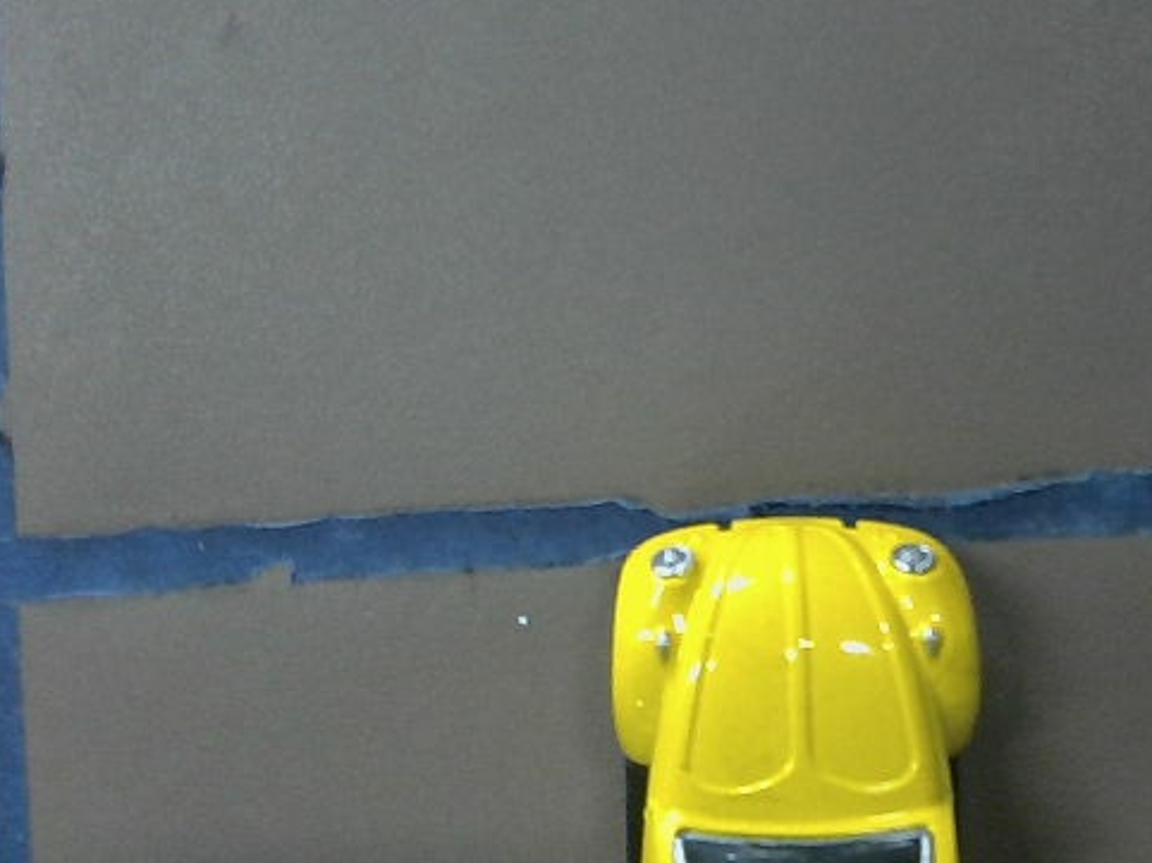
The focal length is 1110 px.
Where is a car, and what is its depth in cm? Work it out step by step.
Location: (799, 658)
Edge pixels: (615, 727), (973, 727)
Size in pixels = 973 - 615 = 358 px
Physical size ≈ 4.4 cm
Depth = focal length · physical size / size in pixels = 1110 · 4.4 / 358 = 13.6 cm
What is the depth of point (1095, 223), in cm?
16.2
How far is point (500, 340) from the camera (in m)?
0.165
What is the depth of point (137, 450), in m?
0.166
